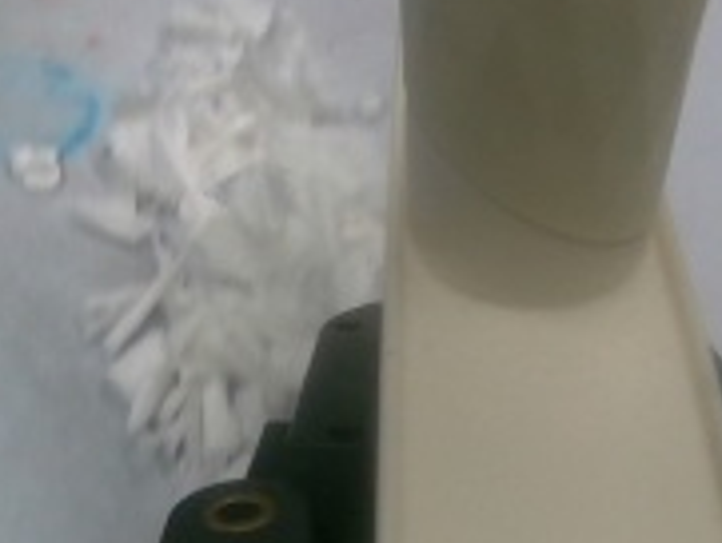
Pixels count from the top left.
### How far does the point at (604, 241) lie from the point of view of this shot?
3.8 inches

### Which one is closer to the lens, the point at (257, 309) or the point at (357, 517), in this image?
the point at (357, 517)

### Which one is deeper in the image, the point at (213, 197) or the point at (576, 109)?
the point at (213, 197)

### Which is closer: the point at (305, 65), the point at (580, 101)?
the point at (580, 101)

### Distance of the point at (357, 517) relative to the point at (257, 309)?
5.1 inches

